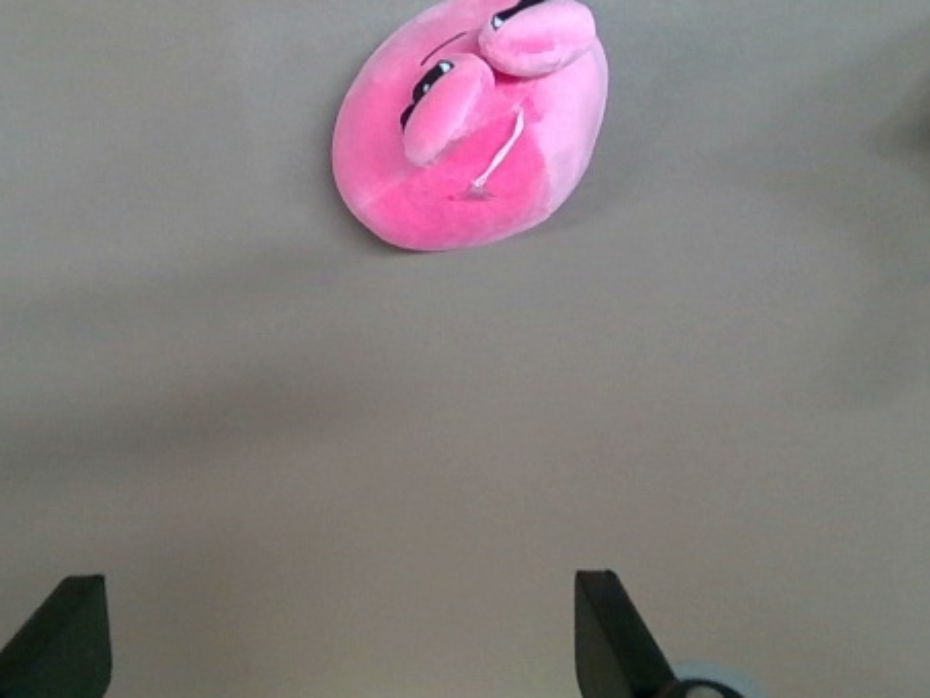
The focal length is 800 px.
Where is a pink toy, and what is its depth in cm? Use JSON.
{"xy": [469, 118], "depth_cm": 42.1}
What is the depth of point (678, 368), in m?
0.632
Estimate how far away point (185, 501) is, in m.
0.639
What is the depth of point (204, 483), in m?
0.636
